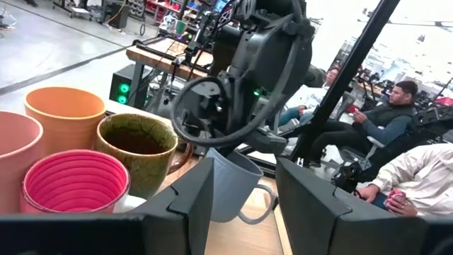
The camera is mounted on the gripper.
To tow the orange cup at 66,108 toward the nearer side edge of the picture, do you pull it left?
yes

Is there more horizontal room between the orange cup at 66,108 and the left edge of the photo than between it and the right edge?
no

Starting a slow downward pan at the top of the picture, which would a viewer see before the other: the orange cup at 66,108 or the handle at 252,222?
the orange cup

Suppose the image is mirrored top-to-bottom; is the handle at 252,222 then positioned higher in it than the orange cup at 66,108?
yes

